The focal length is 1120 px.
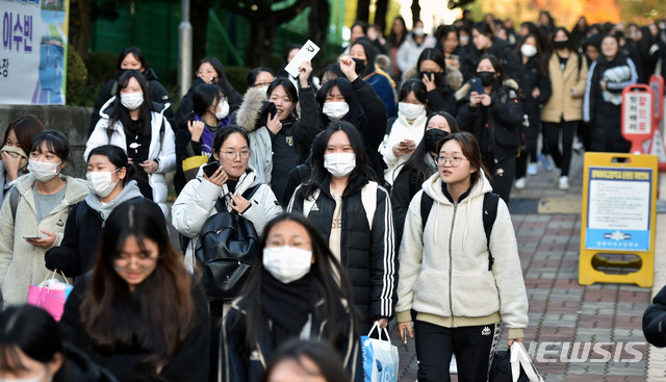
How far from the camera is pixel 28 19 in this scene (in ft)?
36.4

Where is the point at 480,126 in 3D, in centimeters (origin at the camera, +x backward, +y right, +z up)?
(-1062, 139, 61)

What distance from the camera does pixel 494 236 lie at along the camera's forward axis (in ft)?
20.0

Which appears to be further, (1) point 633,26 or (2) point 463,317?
(1) point 633,26

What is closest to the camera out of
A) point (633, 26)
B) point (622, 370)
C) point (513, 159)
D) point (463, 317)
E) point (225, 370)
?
point (225, 370)

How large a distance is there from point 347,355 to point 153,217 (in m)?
0.96

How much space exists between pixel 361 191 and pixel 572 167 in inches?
490

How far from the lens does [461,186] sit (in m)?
6.26

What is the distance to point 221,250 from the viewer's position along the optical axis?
6.21 metres

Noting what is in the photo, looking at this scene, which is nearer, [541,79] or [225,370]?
[225,370]

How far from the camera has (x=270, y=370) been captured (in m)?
3.22

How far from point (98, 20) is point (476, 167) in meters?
16.2

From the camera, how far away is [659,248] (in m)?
11.8

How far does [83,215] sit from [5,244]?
0.71 meters

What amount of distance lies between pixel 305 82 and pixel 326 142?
2.31 metres

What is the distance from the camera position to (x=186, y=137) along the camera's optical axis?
880 cm

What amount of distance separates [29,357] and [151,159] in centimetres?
541

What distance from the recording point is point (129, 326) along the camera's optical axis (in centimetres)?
421

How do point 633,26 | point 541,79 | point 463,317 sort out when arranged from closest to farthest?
1. point 463,317
2. point 541,79
3. point 633,26

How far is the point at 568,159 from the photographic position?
15.5 meters

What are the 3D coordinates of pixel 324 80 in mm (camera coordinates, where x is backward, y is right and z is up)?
(-9812, -77, 964)

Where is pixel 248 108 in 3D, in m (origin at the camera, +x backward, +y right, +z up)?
(-8.36, -0.63, 0.61)

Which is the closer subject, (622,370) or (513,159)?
(622,370)
